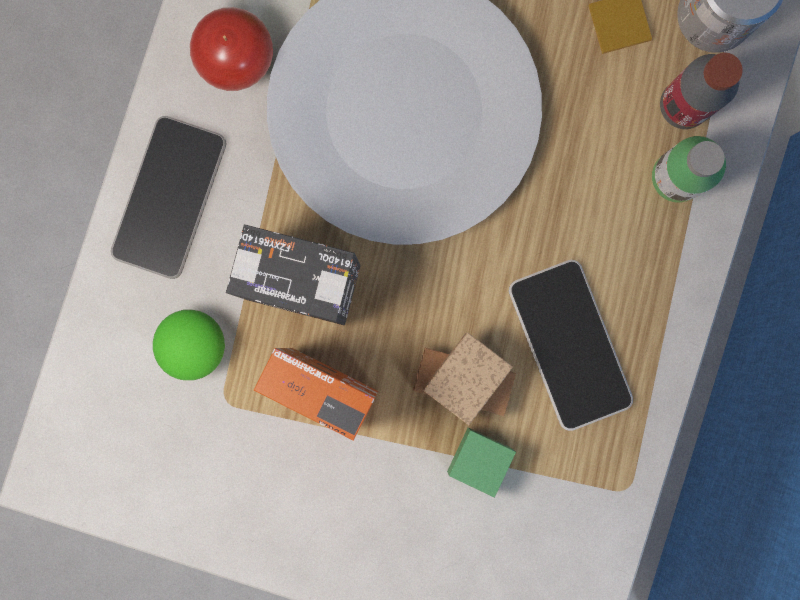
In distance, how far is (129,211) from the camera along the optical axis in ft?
3.889

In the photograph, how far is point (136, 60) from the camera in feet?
6.343

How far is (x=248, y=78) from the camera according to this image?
3.766 ft

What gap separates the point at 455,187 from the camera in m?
1.186

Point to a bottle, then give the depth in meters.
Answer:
[689, 169], 1.096 meters

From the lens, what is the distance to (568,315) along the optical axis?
1181mm

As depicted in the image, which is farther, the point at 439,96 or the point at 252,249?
the point at 439,96

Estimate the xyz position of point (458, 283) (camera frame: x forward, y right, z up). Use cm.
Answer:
(119.0, 5.6, 1.6)

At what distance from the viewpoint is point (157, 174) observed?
1187 millimetres

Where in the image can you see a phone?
[570,345]

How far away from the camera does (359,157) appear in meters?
1.191

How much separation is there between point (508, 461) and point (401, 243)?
0.227 meters

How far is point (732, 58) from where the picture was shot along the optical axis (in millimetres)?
1052

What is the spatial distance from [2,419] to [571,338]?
1.078 metres

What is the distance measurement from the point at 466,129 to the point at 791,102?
0.931m

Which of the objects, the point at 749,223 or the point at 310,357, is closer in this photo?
the point at 310,357

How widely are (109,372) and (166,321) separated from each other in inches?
3.76

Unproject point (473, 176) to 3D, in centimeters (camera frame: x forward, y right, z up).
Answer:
(118.6, 7.1, 11.9)

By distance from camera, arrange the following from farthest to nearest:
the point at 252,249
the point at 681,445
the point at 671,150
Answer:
the point at 681,445 > the point at 671,150 > the point at 252,249
